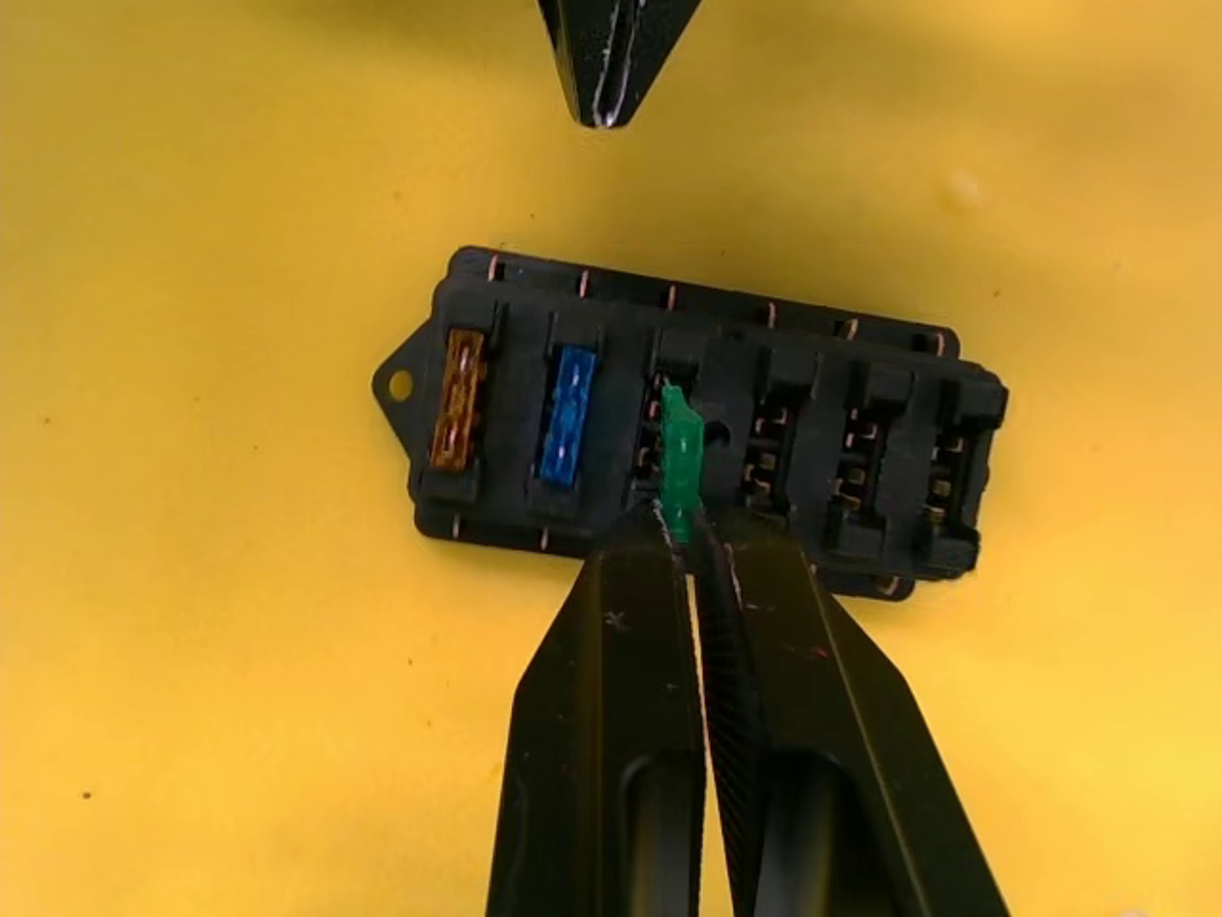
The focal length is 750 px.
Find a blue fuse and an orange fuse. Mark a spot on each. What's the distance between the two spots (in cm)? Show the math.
Blue fuse: at (564, 413), depth ≈ 11.5 cm
Orange fuse: at (461, 398), depth ≈ 11.4 cm
Difference in the image plane ≈ 1.6 cm
Depth difference = 11.5 − 11.4 = 0.1 cm
Total distance = √(difference in the image plane² + depth difference²) = √(1.6² + 0.1²) = 1.6 cm
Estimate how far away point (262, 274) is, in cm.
13.4
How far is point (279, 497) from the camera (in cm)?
13.6
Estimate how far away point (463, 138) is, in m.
0.14
